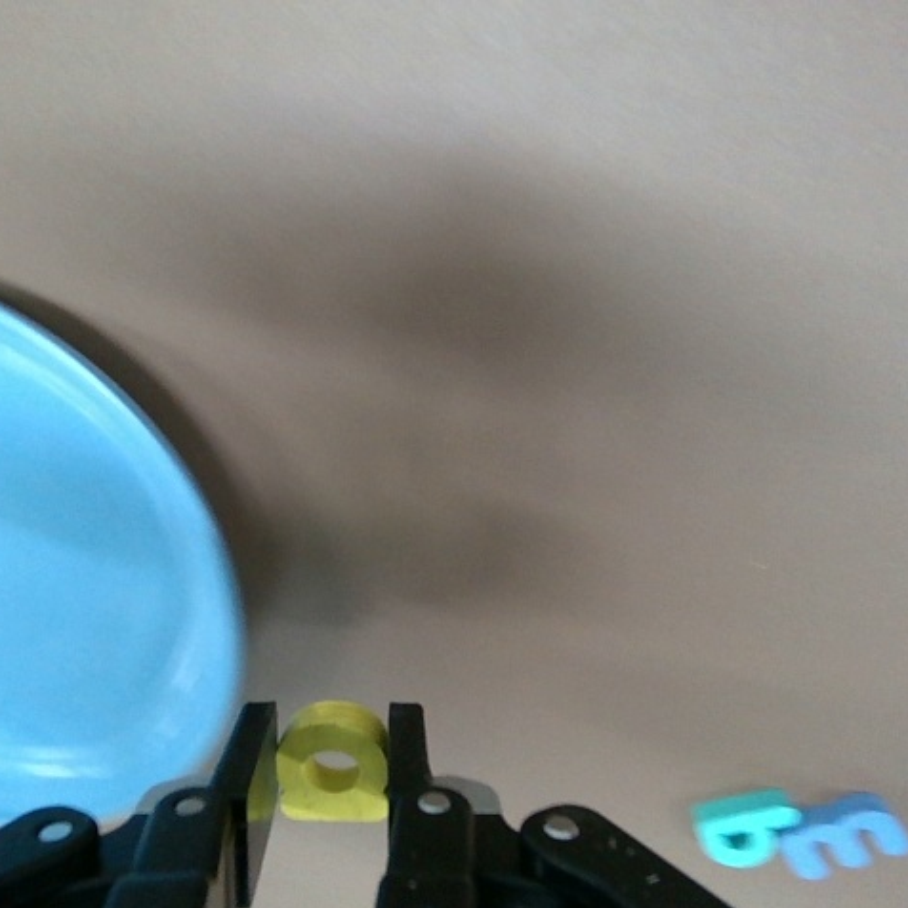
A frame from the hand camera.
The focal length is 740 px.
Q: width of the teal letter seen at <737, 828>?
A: 3.2 cm.
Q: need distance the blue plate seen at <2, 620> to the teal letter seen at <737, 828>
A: 25.7 cm.
